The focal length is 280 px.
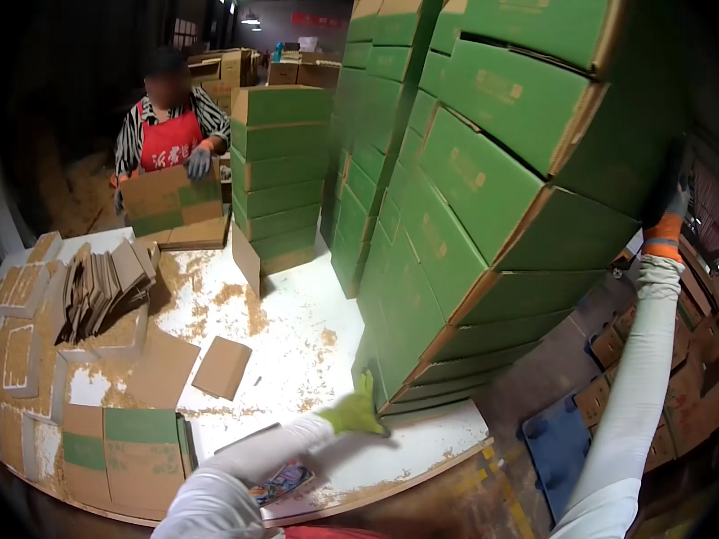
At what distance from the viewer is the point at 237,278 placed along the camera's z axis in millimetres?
938

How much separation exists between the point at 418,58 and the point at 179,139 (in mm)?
1045

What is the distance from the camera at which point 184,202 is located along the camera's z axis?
3.087 ft

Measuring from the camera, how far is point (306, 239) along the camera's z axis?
966mm

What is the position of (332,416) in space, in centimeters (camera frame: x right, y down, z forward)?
(-4.7, 25.4, 42.8)

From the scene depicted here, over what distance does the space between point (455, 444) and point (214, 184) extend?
49.63 inches

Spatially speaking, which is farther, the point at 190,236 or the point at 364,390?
the point at 190,236

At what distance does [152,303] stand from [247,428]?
550 millimetres

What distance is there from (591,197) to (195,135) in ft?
4.397

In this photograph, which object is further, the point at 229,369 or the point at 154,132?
the point at 154,132

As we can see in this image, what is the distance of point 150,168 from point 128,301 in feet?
2.071

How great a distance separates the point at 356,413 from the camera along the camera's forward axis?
1.453 feet

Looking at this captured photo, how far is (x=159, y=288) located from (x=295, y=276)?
52.7 cm

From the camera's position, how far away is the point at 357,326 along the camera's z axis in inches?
35.38

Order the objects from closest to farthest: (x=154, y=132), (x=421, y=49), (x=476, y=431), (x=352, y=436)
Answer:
1. (x=421, y=49)
2. (x=352, y=436)
3. (x=476, y=431)
4. (x=154, y=132)

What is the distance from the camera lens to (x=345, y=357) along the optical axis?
805 millimetres

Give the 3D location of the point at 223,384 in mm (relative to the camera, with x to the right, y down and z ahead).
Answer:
(-375, 320, 647)

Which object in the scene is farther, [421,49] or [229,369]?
[229,369]

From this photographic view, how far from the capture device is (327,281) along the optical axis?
1.027 m

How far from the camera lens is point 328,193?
100.2 cm

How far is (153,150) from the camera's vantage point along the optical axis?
2.842ft

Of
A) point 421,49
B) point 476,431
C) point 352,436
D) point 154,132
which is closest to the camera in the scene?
point 421,49

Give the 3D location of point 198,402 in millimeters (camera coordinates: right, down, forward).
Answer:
(-441, 368, 599)
